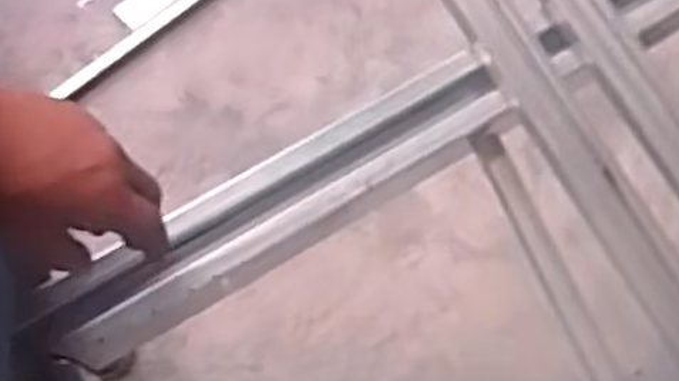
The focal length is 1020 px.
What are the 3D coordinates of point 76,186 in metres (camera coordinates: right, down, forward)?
(-0.146, -0.002, 0.565)

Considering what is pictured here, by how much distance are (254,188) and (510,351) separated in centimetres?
87.5

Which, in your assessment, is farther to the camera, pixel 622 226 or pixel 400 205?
pixel 400 205

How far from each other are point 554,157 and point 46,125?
1.283 feet

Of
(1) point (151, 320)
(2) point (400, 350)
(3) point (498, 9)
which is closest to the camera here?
(1) point (151, 320)

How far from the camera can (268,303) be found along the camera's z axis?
5.115ft

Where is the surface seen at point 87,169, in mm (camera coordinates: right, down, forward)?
(-141, -12, 570)

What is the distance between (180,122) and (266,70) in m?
0.164

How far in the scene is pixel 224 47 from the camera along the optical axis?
65.76 inches

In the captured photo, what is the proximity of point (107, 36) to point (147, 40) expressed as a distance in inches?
2.54

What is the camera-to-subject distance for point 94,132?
58.7 cm

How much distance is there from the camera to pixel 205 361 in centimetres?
148.9

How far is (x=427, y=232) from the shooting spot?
161.5 cm

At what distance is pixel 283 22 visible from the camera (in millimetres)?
1663

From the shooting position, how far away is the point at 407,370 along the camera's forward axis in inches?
60.12

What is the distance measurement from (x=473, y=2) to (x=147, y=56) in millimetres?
947

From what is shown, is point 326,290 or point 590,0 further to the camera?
point 326,290

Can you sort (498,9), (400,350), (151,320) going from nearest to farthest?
(151,320), (498,9), (400,350)

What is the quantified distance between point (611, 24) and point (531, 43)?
64 millimetres

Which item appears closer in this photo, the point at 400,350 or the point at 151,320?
the point at 151,320

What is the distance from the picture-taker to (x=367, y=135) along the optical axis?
78.6 cm

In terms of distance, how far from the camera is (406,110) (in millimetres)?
786

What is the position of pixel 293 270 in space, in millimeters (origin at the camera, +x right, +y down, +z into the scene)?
(-70, 124, 1583)
